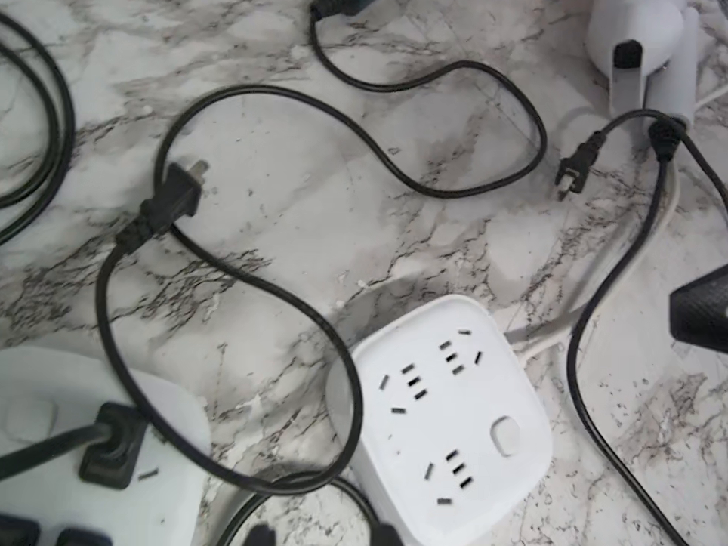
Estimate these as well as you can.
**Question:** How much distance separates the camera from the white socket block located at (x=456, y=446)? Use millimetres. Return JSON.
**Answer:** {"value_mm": 233}

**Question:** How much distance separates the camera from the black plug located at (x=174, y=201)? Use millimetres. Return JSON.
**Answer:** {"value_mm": 234}

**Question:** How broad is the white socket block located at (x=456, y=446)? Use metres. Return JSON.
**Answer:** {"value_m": 0.098}

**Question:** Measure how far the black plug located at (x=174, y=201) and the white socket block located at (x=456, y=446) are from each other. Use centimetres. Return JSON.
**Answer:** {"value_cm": 16.7}

